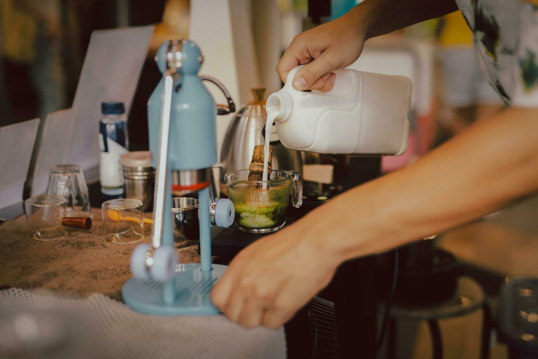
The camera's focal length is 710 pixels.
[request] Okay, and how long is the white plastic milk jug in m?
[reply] 0.231
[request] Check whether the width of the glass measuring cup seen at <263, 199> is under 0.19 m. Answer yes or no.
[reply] yes
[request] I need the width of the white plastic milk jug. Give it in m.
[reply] 0.137
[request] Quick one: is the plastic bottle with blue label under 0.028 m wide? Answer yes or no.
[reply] no
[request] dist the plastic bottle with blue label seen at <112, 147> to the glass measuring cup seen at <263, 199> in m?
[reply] 0.436
